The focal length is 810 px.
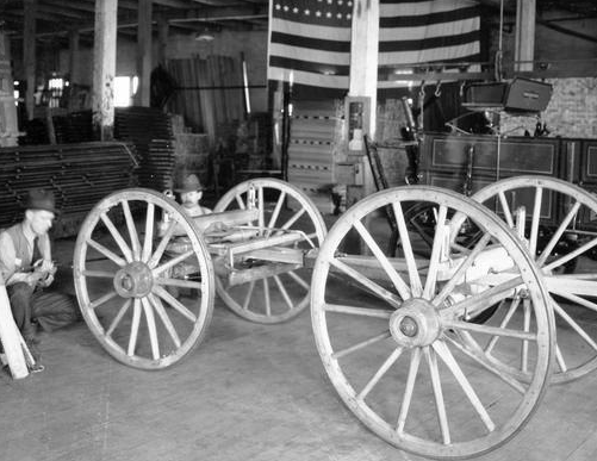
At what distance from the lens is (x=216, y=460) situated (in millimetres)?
3722

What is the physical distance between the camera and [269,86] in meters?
10.2

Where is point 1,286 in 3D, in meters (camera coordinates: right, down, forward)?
(-1.82, 0.34, 4.96)

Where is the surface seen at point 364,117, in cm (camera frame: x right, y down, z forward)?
(63, -110, 785)

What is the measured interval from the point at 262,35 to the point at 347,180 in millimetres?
14401

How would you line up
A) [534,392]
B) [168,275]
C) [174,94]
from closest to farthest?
[534,392], [168,275], [174,94]

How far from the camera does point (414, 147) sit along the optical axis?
8497 mm

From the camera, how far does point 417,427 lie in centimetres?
420

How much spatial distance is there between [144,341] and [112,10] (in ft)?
22.6

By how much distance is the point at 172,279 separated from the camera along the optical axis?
4.96 metres

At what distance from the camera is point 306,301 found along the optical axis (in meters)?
6.11

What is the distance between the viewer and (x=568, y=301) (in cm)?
743

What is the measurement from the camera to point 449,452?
3637 millimetres

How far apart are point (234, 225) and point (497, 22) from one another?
46.7 ft

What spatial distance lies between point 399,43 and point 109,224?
806 centimetres

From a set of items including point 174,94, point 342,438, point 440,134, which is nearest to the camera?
point 342,438

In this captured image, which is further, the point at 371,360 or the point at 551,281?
the point at 371,360

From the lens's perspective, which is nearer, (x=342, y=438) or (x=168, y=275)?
(x=342, y=438)

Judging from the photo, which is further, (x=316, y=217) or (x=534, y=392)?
(x=316, y=217)

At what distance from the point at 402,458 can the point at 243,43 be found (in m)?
19.3

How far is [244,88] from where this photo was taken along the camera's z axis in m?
20.0

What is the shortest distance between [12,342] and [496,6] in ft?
43.7

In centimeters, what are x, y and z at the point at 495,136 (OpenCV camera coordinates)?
(177, -85, 728)
